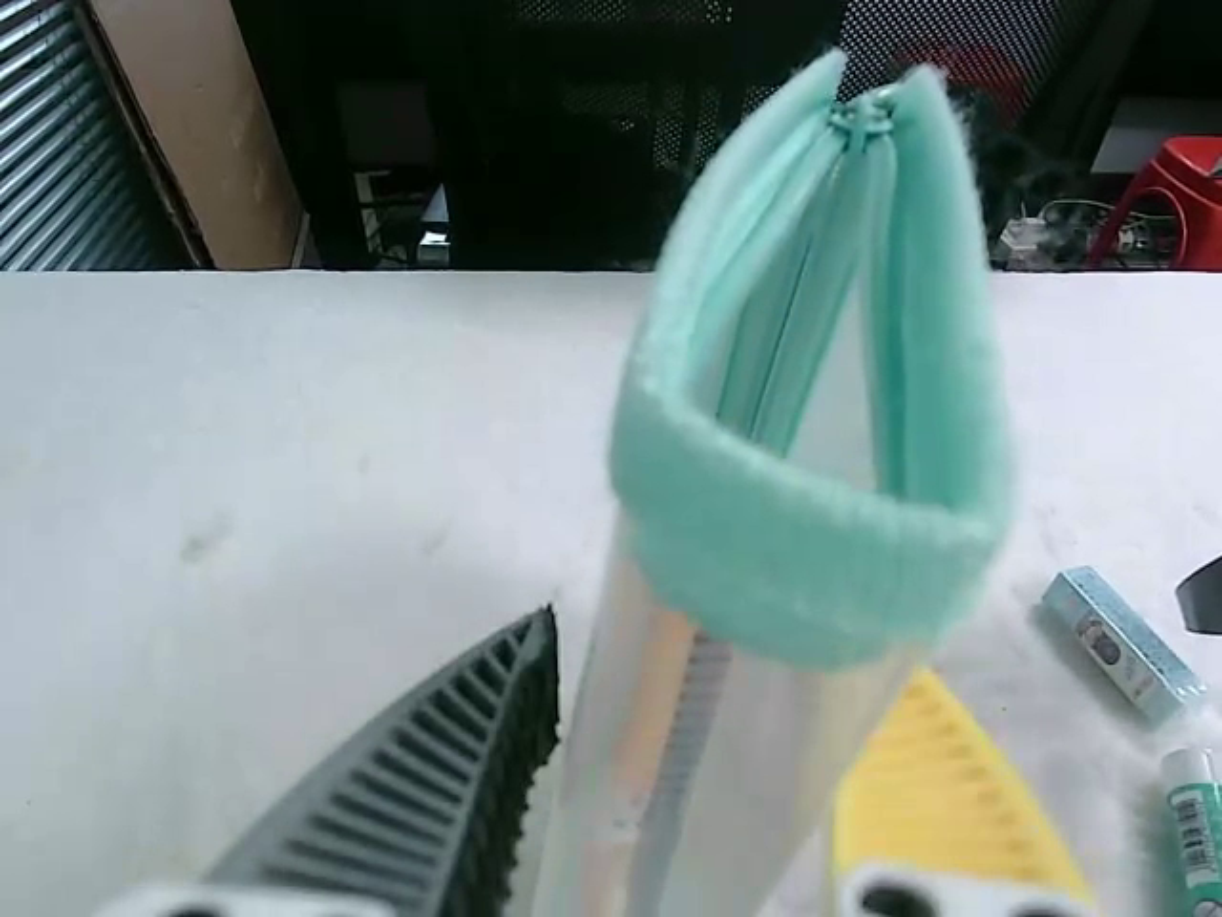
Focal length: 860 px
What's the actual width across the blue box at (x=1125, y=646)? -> Maybe 21 mm.
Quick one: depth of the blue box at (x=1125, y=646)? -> It's roughly 293 mm from the lens.
